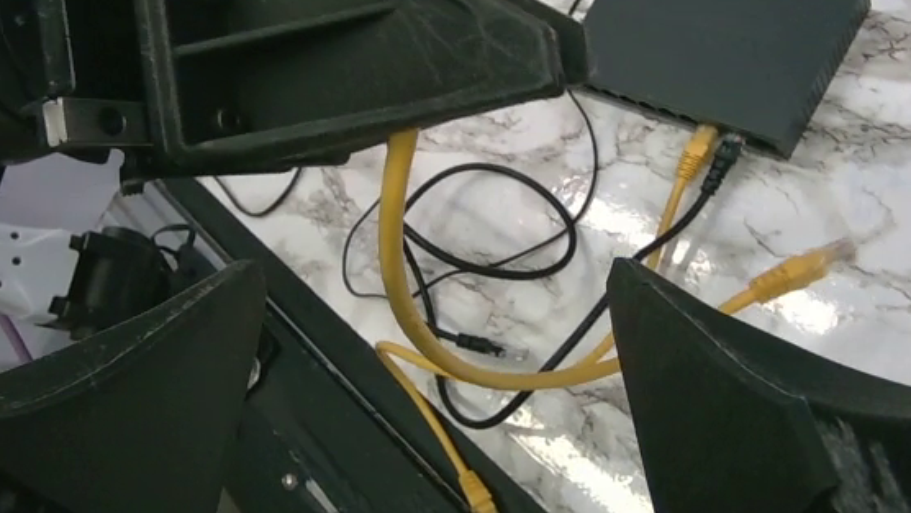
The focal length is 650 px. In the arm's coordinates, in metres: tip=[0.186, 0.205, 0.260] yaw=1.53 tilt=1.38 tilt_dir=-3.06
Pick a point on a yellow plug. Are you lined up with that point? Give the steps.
Yellow plug: pixel (698, 145)
Where the gripper would land if lowered vertically: (710, 405)
Error right in the image ≈ 0.024 m
Error up in the image ≈ 0.138 m
Image right, in the arm's axes = (cos(yaw), sin(yaw)) = (cos(1.53), sin(1.53)) = (0.041, 0.999)
Image up, in the arm's axes = (-sin(yaw), cos(yaw)) = (-0.999, 0.041)
Move = error right × image right + error up × image up = 0.024 × (0.041, 0.999) + 0.138 × (-0.999, 0.041) = (-0.137, 0.030) m
Goal = tip + move = (0.186, 0.205) + (-0.137, 0.030) = (0.049, 0.235) m
Length of the move = √((-0.137)² + 0.030²) = 0.140 m
Lined up (within 0.02 m)? 0.140 ≥ 0.02, so no
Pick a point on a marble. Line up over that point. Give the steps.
Marble: pixel (898, 300)
Where the gripper would land if lowered vertically: (710, 405)
Error right in the image ≈ 0.097 m
Error up in the image ≈ 0.038 m
Image right, in the arm's axes = (cos(yaw), sin(yaw)) = (cos(1.53), sin(1.53)) = (0.041, 0.999)
Image up, in the arm's axes = (-sin(yaw), cos(yaw)) = (-0.999, 0.041)
Move = error right × image right + error up × image up = 0.097 × (0.041, 0.999) + 0.038 × (-0.999, 0.041) = (-0.034, 0.098) m
Goal = tip + move = (0.186, 0.205) + (-0.034, 0.098) = (0.152, 0.303) m
Length of the move = √((-0.034)² + 0.098²) = 0.104 m
Lined up before moving (within 0.02 m)? 0.104 ≥ 0.02, so no
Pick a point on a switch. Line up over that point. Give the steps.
Switch: pixel (734, 38)
Where the gripper would land if lowered vertically: (710, 405)
Error right in the image ≈ 0.058 m
Error up in the image ≈ 0.195 m
Image right, in the arm's axes = (cos(yaw), sin(yaw)) = (cos(1.53), sin(1.53)) = (0.041, 0.999)
Image up, in the arm's axes = (-sin(yaw), cos(yaw)) = (-0.999, 0.041)
Move = error right × image right + error up × image up = 0.058 × (0.041, 0.999) + 0.195 × (-0.999, 0.041) = (-0.192, 0.066) m
Goal = tip + move = (0.186, 0.205) + (-0.192, 0.066) = (-0.006, 0.271) m
Length of the move = √((-0.192)² + 0.066²) = 0.203 m
Lined up before moving (within 0.02 m)? 0.203 ≥ 0.02, so no
